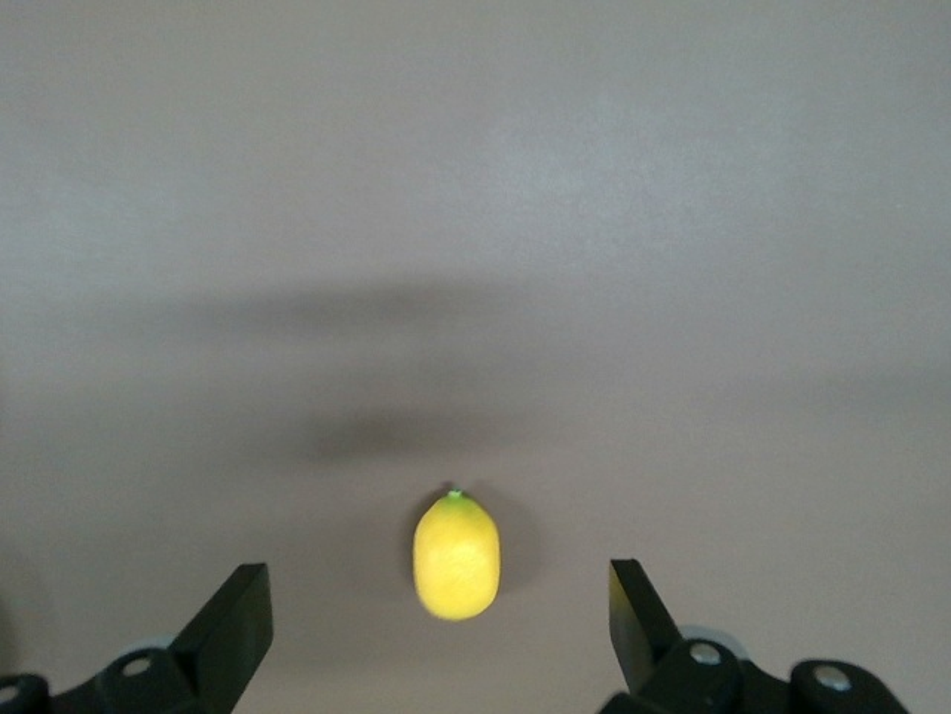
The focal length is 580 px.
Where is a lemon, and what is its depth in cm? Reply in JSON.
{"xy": [456, 557], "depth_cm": 38.0}
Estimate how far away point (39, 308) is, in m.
0.41
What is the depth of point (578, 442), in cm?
42.2
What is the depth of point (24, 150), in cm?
39.0
